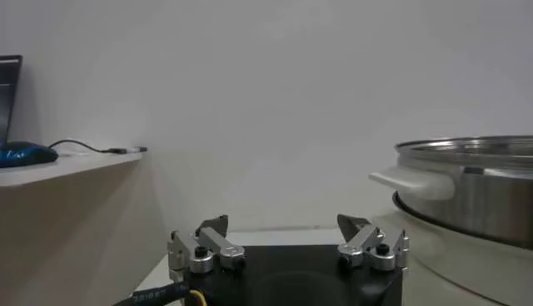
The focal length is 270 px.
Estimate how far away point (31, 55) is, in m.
0.652
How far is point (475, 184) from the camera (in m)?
0.231
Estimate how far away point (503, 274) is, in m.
0.223
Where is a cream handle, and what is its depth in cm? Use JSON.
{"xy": [430, 185], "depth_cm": 25.1}
